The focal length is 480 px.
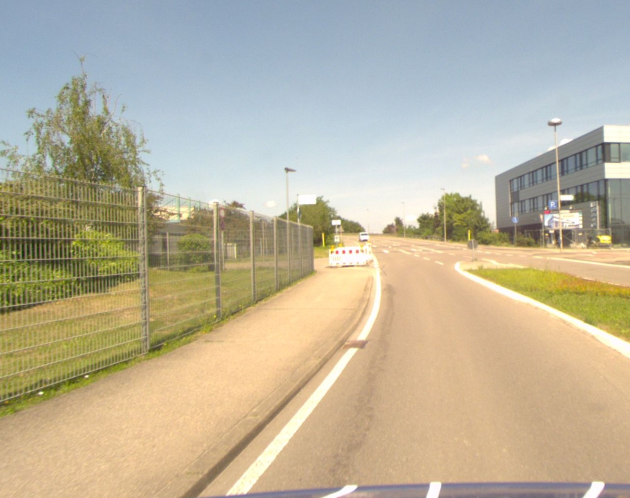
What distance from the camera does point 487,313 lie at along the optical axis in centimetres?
985

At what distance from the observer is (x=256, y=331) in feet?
29.1

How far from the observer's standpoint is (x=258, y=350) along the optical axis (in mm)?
7344

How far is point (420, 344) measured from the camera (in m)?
7.49

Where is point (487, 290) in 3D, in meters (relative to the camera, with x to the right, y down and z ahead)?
(5.33, 1.28, 13.84)

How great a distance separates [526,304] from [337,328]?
15.1 ft

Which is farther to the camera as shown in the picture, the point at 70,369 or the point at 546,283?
the point at 546,283

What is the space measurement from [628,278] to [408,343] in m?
11.4

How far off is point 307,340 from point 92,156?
17.3m

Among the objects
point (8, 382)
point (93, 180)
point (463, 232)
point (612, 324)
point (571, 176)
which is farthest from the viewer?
point (463, 232)

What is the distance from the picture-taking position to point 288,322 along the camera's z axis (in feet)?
31.4

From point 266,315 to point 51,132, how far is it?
1276 cm

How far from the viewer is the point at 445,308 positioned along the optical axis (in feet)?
36.3

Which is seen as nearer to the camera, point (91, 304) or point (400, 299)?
point (91, 304)

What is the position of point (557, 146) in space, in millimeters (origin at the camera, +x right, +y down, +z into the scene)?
(18830, -7924, 33662)

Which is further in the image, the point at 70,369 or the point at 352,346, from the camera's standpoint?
the point at 352,346

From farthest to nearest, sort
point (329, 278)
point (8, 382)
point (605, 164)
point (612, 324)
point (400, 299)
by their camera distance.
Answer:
point (605, 164)
point (329, 278)
point (400, 299)
point (612, 324)
point (8, 382)

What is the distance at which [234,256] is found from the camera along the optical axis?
10185mm

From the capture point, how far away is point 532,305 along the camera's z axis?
10.2 m

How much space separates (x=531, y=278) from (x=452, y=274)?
528 centimetres

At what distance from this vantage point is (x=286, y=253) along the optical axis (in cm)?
1559

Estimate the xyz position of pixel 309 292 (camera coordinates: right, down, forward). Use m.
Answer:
(0.03, 1.30, 14.70)

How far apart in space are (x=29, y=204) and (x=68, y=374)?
6.17 metres
